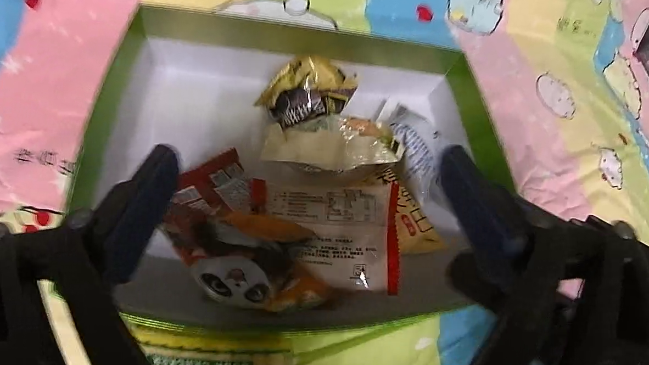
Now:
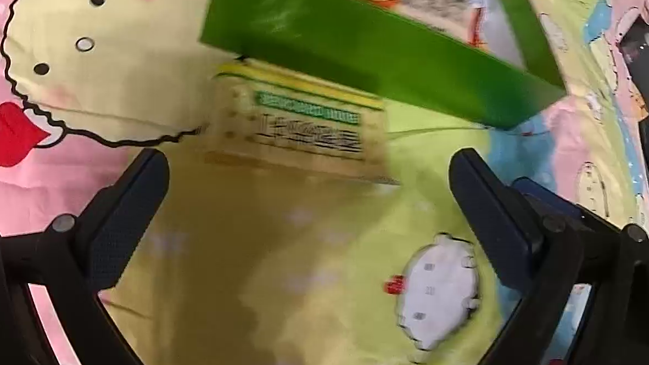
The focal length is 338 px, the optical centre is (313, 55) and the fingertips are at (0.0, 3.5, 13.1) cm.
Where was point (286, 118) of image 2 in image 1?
out of view
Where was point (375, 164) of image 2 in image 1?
out of view
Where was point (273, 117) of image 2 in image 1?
out of view
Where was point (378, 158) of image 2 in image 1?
out of view
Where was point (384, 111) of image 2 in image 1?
[284, 351]
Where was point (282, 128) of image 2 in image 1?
out of view
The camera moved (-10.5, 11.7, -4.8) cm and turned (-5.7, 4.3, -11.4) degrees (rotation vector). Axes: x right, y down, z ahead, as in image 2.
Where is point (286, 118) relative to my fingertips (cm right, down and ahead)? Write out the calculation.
Match in image 1: out of view, so can't triangulate
Estimated depth ≈ 16.9 cm
Right of the camera = (x − centre x) × depth / focal length = (286 − 313) × 16.9 / 338 = -1.3 cm
Down from the camera = (y − centre y) × depth / focal length = (118 − 55) × 16.9 / 338 = 3.1 cm
From the fingertips = (right, down, depth) − fingertips = (-1.3, 3.1, 16.9) − (0.0, 3.5, 13.1) = (-1.3, -0.4, 3.8) cm
Between the fingers? no
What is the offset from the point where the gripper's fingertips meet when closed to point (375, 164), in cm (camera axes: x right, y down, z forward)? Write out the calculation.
Match in image 1: out of view, so can't triangulate
Estimated depth ≈ 17.7 cm
Right of the camera ≈ 3.4 cm
Down from the camera ≈ 6.0 cm
From the fingertips = (right, down, depth) − fingertips = (3.4, 6.0, 17.7) − (0.0, 3.5, 13.1) = (3.4, 2.5, 4.6) cm
Between the fingers? no
